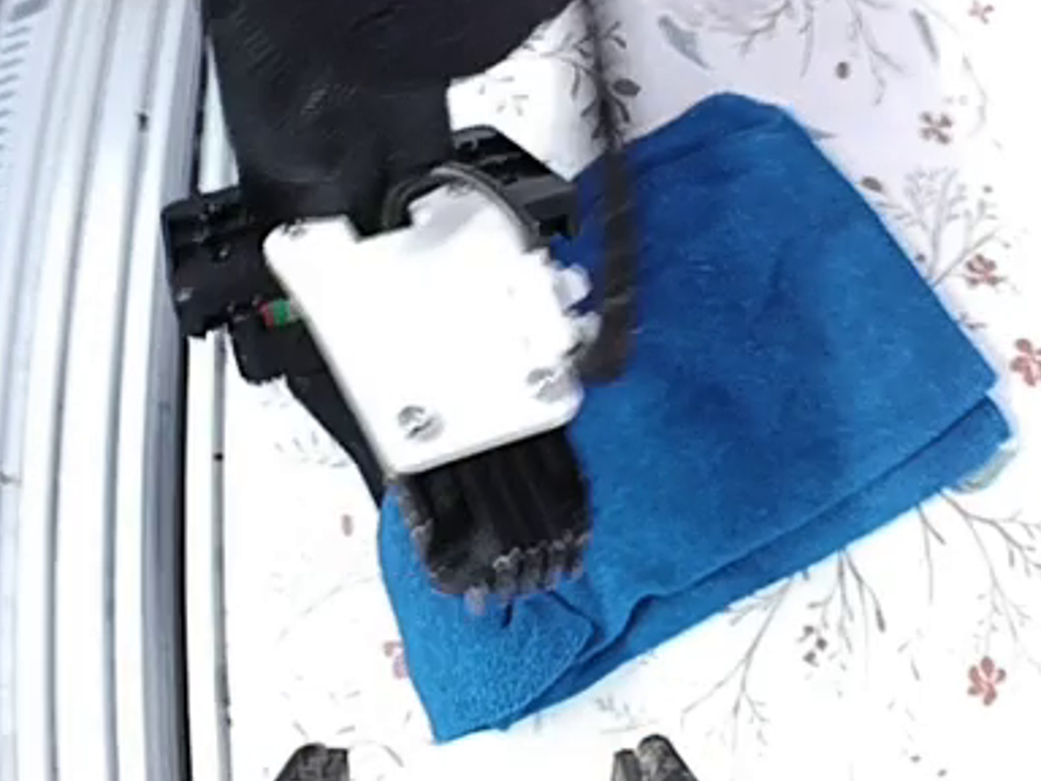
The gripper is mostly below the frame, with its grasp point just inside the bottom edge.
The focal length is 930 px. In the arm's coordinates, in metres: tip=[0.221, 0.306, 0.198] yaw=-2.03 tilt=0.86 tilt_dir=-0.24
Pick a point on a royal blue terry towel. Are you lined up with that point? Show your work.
Royal blue terry towel: at (798, 405)
Where the gripper would land if it went straight down: (634, 700)
Gap right in the picture ≈ 0.059 m
Gap up in the picture ≈ 0.087 m
Picture right, in the arm's axes = (cos(yaw), sin(yaw)) = (cos(-2.03), sin(-2.03)) = (-0.443, -0.896)
Picture up, in the arm's axes = (-sin(yaw), cos(yaw)) = (0.896, -0.443)
Move = gap right × picture right + gap up × picture up = 0.059 × (-0.443, -0.896) + 0.087 × (0.896, -0.443) = (0.052, -0.091) m
Target = tip + move = (0.221, 0.306) + (0.052, -0.091) = (0.273, 0.215) m
Length of the move = √(0.052² + (-0.091)²) = 0.105 m
Lined up (within 0.02 m)? 0.105 ≥ 0.02, so no
